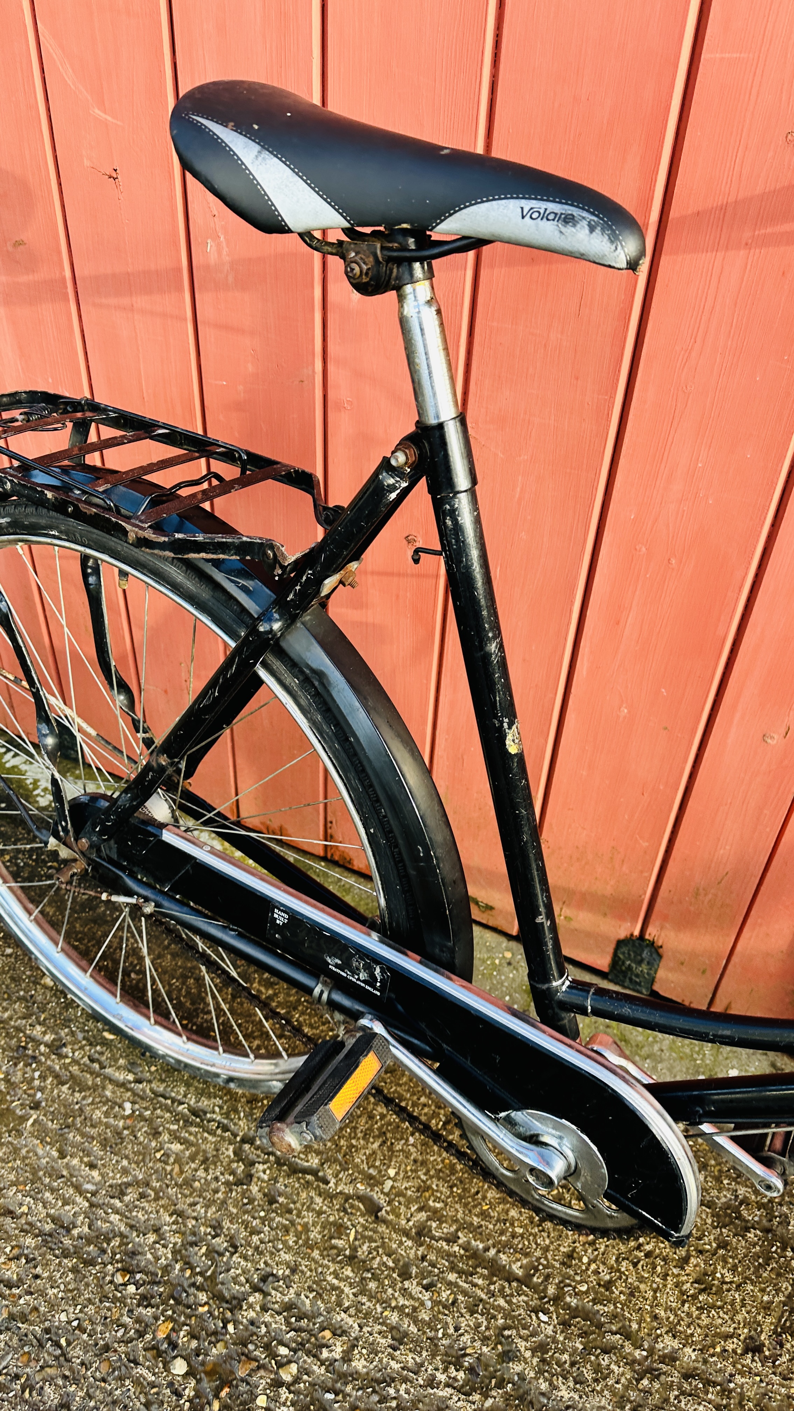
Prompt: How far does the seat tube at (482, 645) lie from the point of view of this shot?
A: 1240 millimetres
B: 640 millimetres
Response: B

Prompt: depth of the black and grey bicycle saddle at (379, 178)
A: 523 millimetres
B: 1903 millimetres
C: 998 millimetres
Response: A

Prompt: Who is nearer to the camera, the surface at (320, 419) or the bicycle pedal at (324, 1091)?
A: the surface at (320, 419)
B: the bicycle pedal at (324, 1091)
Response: B

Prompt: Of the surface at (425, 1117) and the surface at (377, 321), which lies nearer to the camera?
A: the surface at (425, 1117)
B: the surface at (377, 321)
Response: B

